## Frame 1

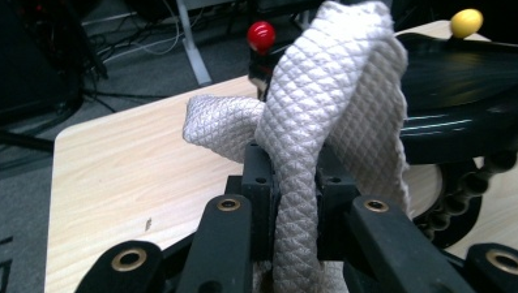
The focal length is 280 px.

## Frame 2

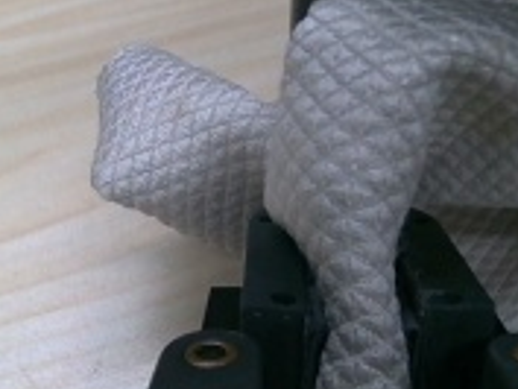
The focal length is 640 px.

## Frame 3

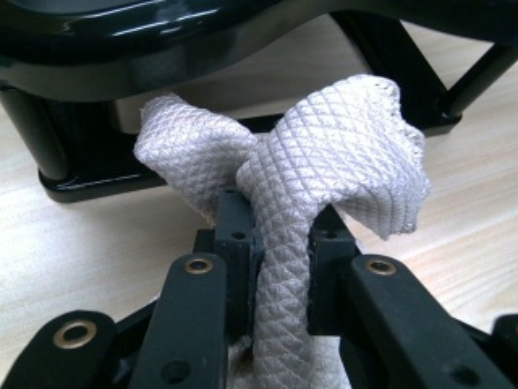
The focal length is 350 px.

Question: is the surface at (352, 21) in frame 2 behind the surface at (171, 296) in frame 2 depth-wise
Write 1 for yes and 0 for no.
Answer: 0

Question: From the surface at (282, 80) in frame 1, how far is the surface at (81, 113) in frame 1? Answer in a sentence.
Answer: I'd say 63.7 inches.

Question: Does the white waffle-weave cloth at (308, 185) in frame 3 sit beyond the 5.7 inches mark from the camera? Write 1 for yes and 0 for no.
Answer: 0

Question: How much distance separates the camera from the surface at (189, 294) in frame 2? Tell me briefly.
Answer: Roughly 5.2 inches.

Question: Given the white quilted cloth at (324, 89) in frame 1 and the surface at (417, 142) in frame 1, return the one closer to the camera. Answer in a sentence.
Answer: The white quilted cloth at (324, 89) in frame 1 is the nearer one.

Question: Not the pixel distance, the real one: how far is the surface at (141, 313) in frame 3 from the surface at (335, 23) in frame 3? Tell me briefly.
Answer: Around 11.3 inches.

